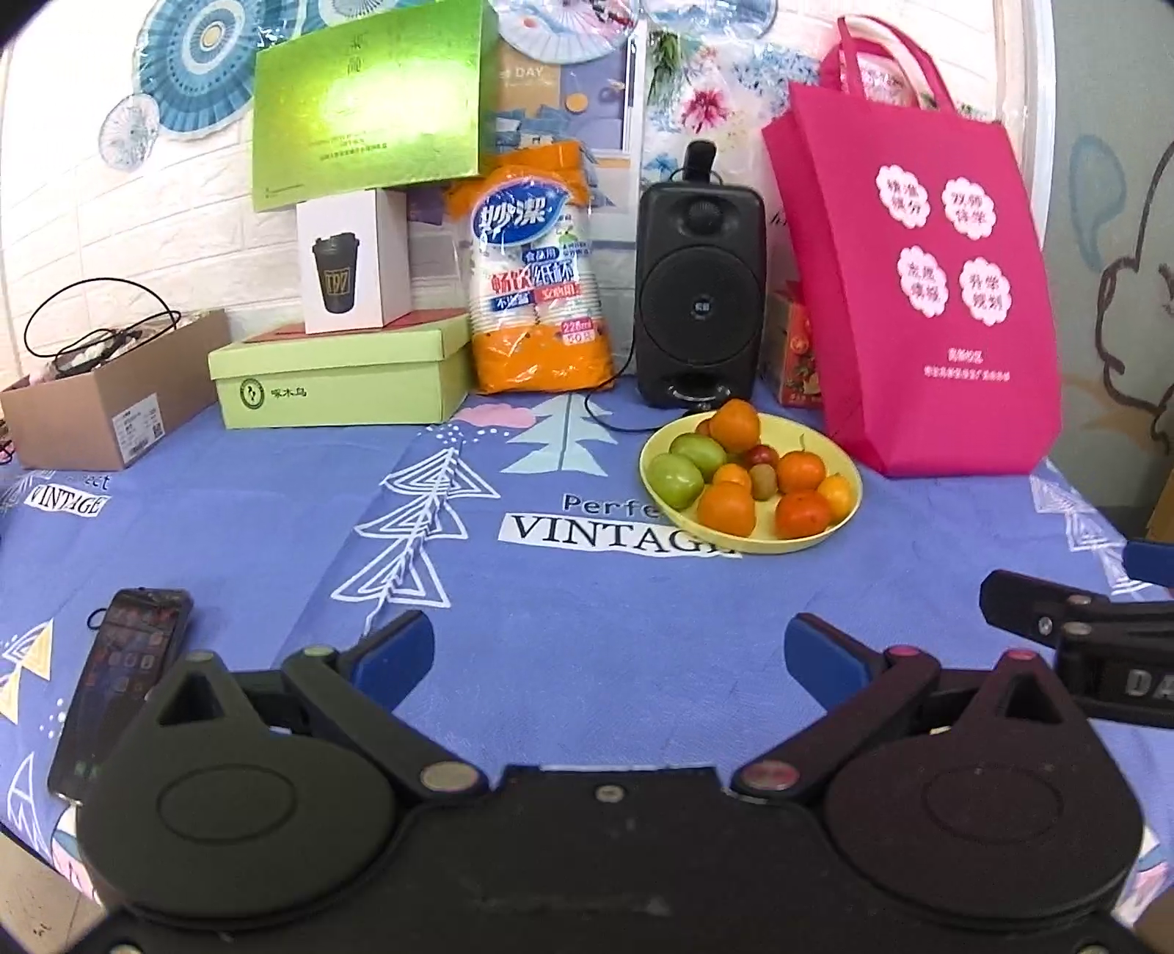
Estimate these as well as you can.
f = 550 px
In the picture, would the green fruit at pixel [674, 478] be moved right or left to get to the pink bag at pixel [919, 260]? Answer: right
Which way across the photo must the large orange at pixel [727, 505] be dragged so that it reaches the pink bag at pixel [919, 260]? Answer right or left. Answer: right
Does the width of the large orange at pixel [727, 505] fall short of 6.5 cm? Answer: yes
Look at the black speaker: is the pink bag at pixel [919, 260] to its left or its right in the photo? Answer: right
